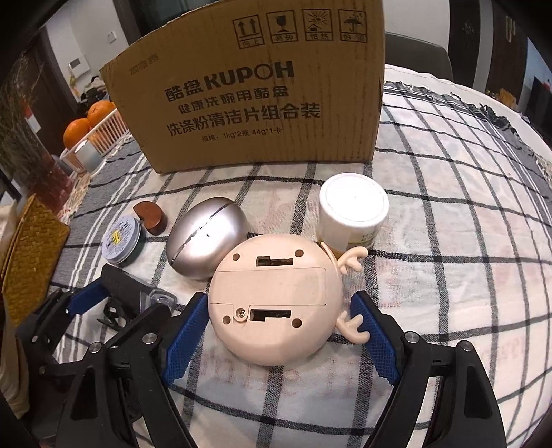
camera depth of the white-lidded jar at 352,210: 10 cm
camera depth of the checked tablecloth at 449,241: 12 cm
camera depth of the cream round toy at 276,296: 9 cm
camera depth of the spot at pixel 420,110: 22 cm
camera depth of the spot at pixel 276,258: 10 cm
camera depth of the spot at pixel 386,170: 17 cm
